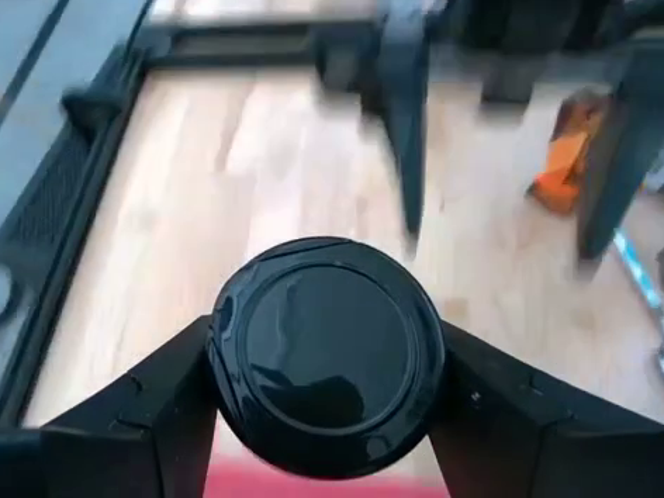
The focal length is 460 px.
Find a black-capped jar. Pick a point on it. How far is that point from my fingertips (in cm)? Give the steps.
Where the fingertips would meet: pixel (310, 329), depth ~ 11.0 cm
Black-capped jar: pixel (324, 353), depth ~ 7.7 cm
Ahead = object depth - fingertip depth = 7.7 - 11.0 = -3.3 cm
Right of the fingertips ~ -0.1 cm
Down from the fingertips ~ -0.2 cm
Straight-line distance = sqrt(ahead**2 + right**2 + down**2) = sqrt((-3.3)**2 + (-0.1)**2 + (-0.2)**2) = 3.3 cm
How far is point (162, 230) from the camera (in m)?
0.434
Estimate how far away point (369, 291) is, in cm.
8.1
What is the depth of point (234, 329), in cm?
8.1
